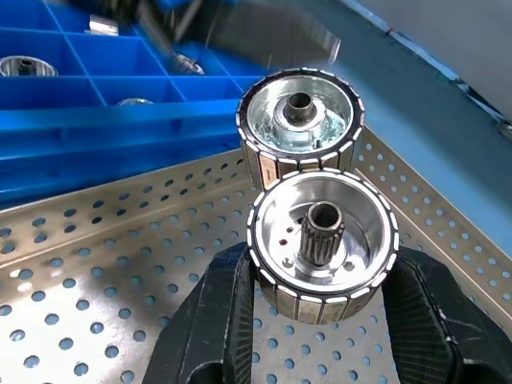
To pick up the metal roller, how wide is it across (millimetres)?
34mm.
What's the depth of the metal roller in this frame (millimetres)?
85mm.
